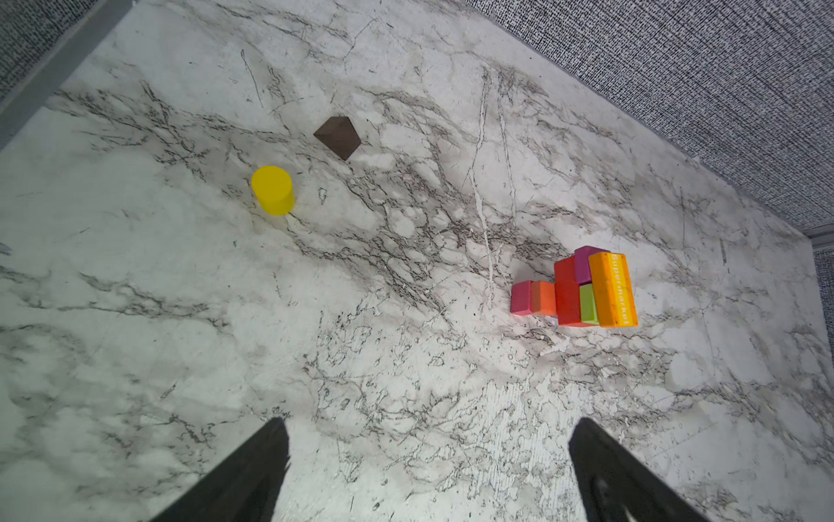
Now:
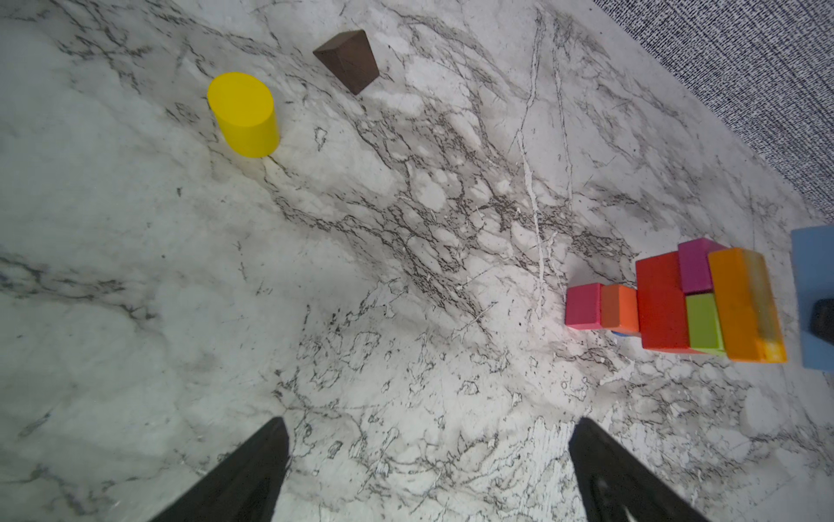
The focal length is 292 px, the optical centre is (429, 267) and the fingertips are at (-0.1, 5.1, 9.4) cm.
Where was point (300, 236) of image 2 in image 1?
[313, 265]
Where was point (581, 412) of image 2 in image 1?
[525, 376]
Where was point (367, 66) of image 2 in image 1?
[351, 140]
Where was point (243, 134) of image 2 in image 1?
[274, 203]
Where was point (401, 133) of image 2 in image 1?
[379, 184]
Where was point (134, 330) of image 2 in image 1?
[216, 333]
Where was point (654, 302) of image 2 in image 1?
[564, 292]
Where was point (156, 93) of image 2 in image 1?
[215, 180]
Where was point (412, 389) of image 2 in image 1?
[396, 363]
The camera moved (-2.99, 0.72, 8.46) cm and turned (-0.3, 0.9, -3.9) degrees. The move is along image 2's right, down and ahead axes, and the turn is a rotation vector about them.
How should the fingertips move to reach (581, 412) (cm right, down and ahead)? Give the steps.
In image 1: (525, 376)
Lens distortion: small
Corrected for the turn = (525, 376) rotated by (0.3, -0.9, 3.9) degrees = (512, 380)
Shift in x = 512 - 581 = -69 px
Pixels from centre = 512 - 429 = 83 px
Depth = (focal length × move right - pixels from centre × move ahead) / shift = (292 × (-2.99) - 83 × 8.46) / (-69) = (-873.08 - 702.18) / (-69) = -1575.26 / (-69) = 22.8 cm
Right of the camera ≈ 11.8 cm
Down from the camera ≈ 10.5 cm
Offset = (right, down, depth) - fingertips = (11.8, 10.5, 22.8) - (-0.1, 5.1, 9.4) = (11.9, 5.4, 13.4) cm
Between the fingers? no
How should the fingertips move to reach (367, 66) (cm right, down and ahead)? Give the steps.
In image 1: (351, 140)
Lens distortion: small
Corrected for the turn = (351, 140) rotated by (0.3, -0.9, 3.9) degrees = (355, 132)
Shift in y = 132 - 66 = 66 px
Pixels from centre = 132 - 267 = -135 px
Depth = (focal length × move down - pixels from centre × move ahead) / shift = (292 × 0.72 - (-135) × 8.46) / 66 = (210.24 - (-1142.1)) / 66 = 1352.34 / 66 = 20.5 cm
Right of the camera ≈ -4.4 cm
Down from the camera ≈ -13.3 cm
Offset = (right, down, depth) - fingertips = (-4.4, -13.3, 20.5) - (-0.1, 5.1, 9.4) = (-4.3, -18.4, 11.1) cm
Between the fingers? no
